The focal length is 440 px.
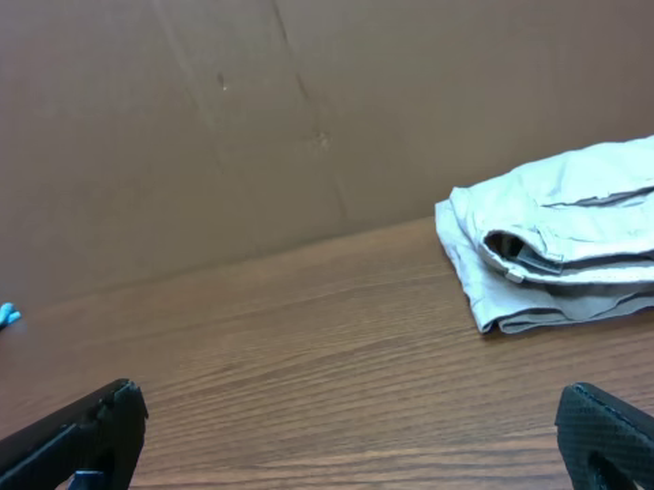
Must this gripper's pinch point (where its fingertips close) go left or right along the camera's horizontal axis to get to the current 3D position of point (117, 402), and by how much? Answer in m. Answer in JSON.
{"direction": "left", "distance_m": 0.045}

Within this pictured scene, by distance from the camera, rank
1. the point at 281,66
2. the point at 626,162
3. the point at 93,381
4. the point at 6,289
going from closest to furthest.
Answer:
the point at 626,162 → the point at 93,381 → the point at 281,66 → the point at 6,289

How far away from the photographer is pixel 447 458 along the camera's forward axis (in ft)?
0.93

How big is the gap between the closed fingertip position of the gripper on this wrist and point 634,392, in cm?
27.6

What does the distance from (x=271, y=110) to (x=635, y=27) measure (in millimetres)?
458

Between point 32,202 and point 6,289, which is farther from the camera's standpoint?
point 6,289

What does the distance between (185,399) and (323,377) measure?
140 millimetres

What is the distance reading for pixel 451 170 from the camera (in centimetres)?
60.6

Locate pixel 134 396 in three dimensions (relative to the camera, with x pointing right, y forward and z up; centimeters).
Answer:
(-4.0, 9.4, -3.2)

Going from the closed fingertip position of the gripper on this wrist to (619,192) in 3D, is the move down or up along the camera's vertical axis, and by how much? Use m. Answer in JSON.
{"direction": "up", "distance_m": 0.085}

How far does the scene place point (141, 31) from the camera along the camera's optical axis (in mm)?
566

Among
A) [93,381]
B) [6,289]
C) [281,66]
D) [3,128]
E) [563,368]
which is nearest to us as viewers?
[563,368]

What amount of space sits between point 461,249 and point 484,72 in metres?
0.25

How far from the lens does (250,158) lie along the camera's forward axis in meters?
0.63

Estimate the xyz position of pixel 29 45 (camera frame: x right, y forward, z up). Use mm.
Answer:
(-387, 590, 260)

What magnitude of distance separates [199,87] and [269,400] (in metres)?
0.42

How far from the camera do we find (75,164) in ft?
2.17

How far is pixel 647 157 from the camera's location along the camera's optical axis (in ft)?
1.44

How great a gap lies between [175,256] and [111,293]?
135 mm

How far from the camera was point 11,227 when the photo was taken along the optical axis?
72.9cm

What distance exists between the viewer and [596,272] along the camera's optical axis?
1.070 feet

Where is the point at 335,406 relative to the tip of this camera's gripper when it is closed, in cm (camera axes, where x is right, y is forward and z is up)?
(0.3, 26.4, -9.6)

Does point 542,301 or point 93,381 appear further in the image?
point 93,381

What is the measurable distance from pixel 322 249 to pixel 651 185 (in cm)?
40.1

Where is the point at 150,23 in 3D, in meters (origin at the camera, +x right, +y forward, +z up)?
(-0.220, 0.561, 0.278)

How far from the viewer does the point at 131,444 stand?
0.09m

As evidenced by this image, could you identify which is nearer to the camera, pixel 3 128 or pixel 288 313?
pixel 288 313
